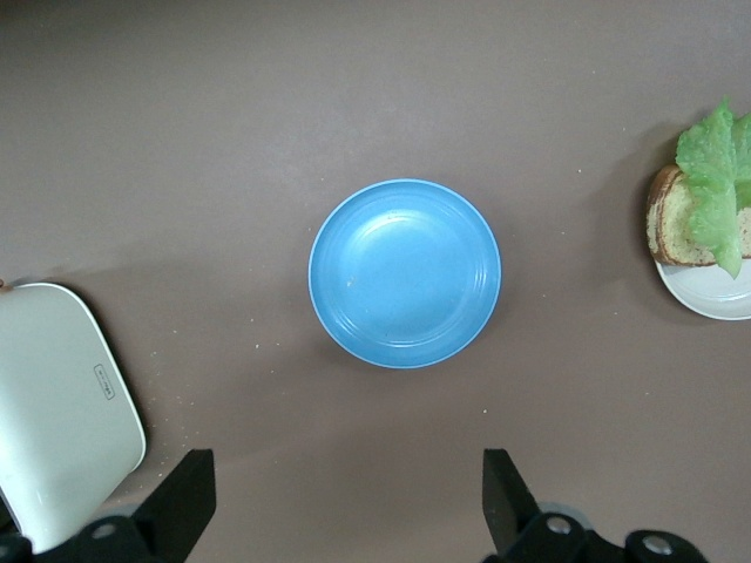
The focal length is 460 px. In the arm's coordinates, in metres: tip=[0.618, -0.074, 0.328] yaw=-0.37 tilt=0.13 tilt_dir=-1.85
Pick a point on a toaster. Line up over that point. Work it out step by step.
Toaster: at (53, 411)
Going straight down, the gripper lands at: (365, 278)
Gap right in the picture ≈ -0.269 m
Gap up in the picture ≈ -0.087 m
Picture right, in the arm's axes = (cos(yaw), sin(yaw)) = (cos(-0.37), sin(-0.37)) = (0.932, -0.362)
Picture up, in the arm's axes = (-sin(yaw), cos(yaw)) = (0.362, 0.932)
Move = gap right × picture right + gap up × picture up = -0.269 × (0.932, -0.362) + (-0.087) × (0.362, 0.932) = (-0.282, 0.016) m
Goal = tip + move = (0.618, -0.074) + (-0.282, 0.016) = (0.336, -0.058) m
Distance to move = √((-0.282)² + 0.016²) = 0.282 m
Lined up before the move (within 0.02 m)? 0.282 ≥ 0.02, so no
